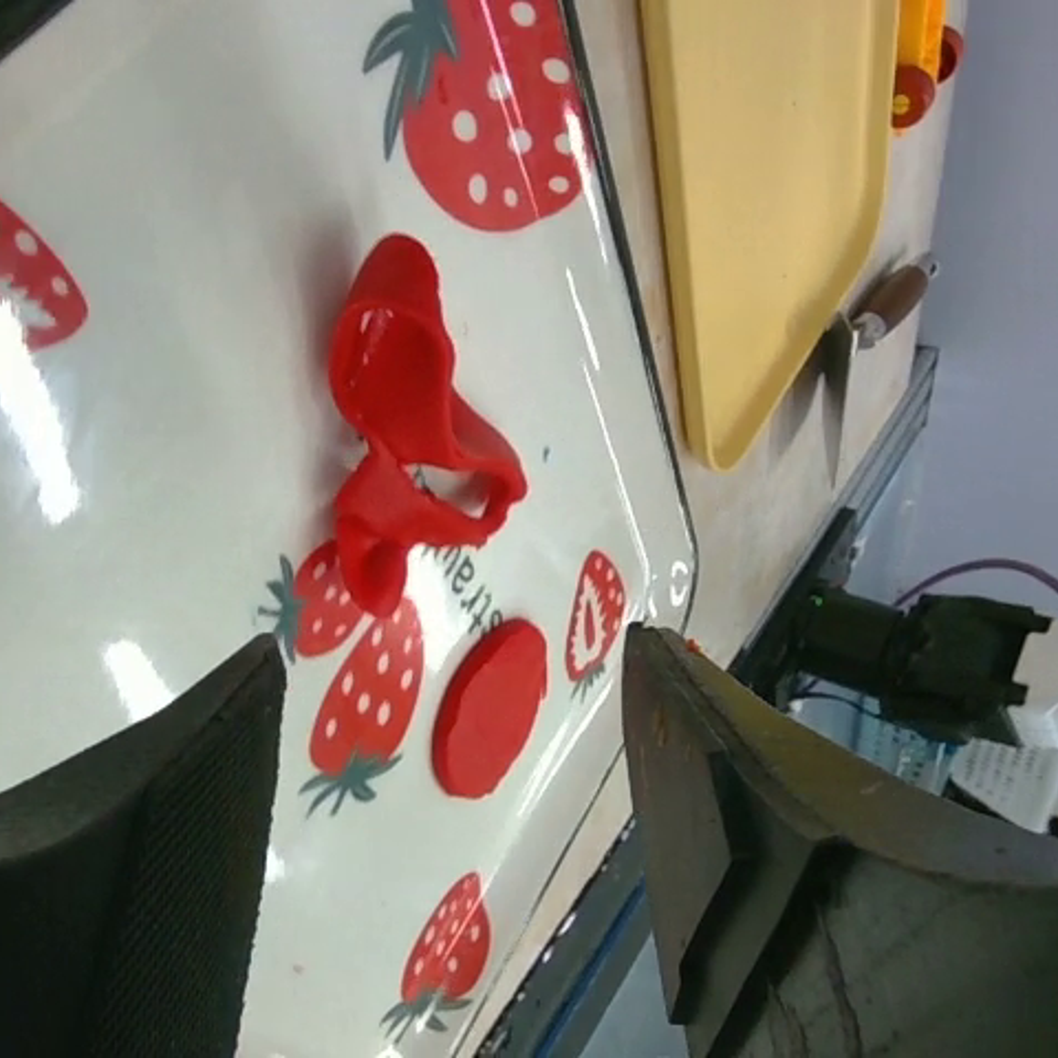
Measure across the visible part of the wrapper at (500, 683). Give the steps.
True span ≈ 6.4 cm
Opposite edges: (450, 795), (528, 623)
Span in the image = √((528 − 450)² + (795 − 623)²) = 189 px
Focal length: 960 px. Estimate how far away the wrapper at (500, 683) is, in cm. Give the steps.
Distance = focal length × true span ÷ span in the image = 960 × 6.4 ÷ 189 = 32.5 cm
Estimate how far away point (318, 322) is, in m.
0.216
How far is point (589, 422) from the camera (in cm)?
33.5
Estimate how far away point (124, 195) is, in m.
0.169
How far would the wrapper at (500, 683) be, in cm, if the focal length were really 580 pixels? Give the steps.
Distance = focal length × true span ÷ span in the image = 580 × 6.4 ÷ 189 = 19.6 cm
